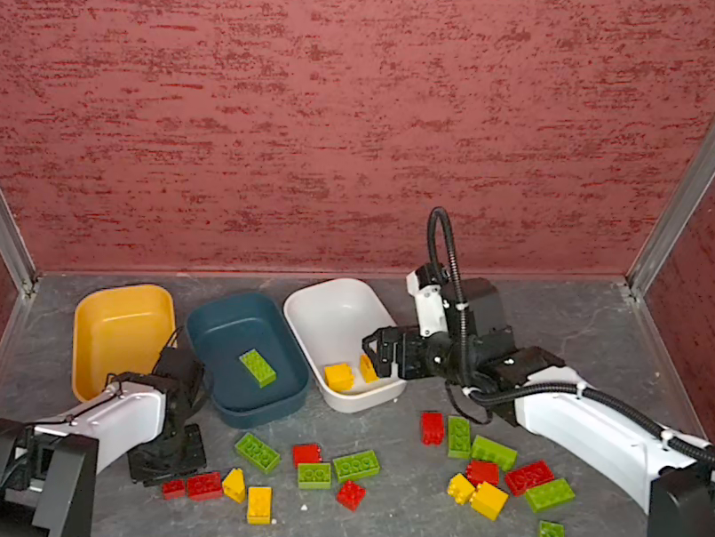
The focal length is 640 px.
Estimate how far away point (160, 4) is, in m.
0.87
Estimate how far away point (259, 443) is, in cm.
98.8
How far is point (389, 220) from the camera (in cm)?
116.1
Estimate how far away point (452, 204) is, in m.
1.14
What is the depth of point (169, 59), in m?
0.93
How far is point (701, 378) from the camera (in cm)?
110.0
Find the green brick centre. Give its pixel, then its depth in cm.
(364, 464), 96.5 cm
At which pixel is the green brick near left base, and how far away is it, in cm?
(264, 375), 107.4 cm
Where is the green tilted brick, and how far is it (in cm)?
(250, 445), 98.8 cm
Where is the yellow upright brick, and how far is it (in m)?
(259, 500), 0.939 m
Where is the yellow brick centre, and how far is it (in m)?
(338, 377), 1.053 m
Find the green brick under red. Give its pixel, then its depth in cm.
(312, 476), 96.0 cm
